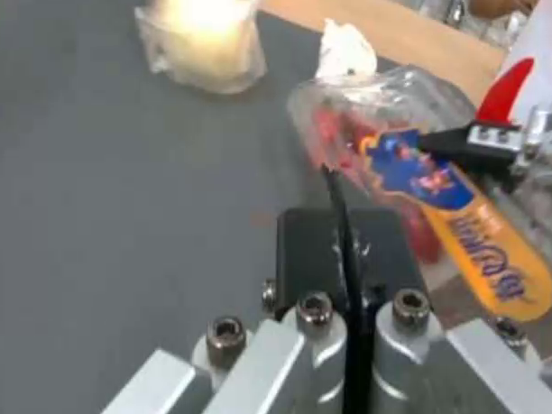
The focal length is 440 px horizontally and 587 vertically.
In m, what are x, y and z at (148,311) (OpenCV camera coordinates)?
(-0.053, 0.033, 0.185)

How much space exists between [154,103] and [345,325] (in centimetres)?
21.7

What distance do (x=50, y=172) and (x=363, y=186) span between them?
159mm

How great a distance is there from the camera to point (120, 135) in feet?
0.820

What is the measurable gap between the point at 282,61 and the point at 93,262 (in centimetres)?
25.6

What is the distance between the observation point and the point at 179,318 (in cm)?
18.8

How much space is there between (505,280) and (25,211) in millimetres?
211

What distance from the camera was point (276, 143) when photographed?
0.307 metres

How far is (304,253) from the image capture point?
0.113 metres

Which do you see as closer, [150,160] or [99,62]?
[150,160]

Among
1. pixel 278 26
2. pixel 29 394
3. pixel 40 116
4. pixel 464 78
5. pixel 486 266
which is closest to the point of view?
pixel 29 394

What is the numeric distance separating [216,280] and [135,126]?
0.315 ft

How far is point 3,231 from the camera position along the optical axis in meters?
0.183

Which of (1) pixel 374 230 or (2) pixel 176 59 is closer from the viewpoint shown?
(1) pixel 374 230

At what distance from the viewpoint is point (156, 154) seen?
25.0 centimetres

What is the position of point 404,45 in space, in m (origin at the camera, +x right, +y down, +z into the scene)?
(0.182, -0.172, 0.617)

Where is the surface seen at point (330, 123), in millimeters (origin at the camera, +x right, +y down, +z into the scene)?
(35, -40, 281)

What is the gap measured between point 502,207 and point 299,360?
0.179 m

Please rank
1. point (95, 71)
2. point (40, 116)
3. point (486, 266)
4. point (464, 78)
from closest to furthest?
point (486, 266), point (40, 116), point (95, 71), point (464, 78)

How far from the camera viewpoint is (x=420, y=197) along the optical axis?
230mm

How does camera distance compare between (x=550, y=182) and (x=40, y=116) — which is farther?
(x=40, y=116)

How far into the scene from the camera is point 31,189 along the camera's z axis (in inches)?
7.96

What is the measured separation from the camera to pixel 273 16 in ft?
1.543
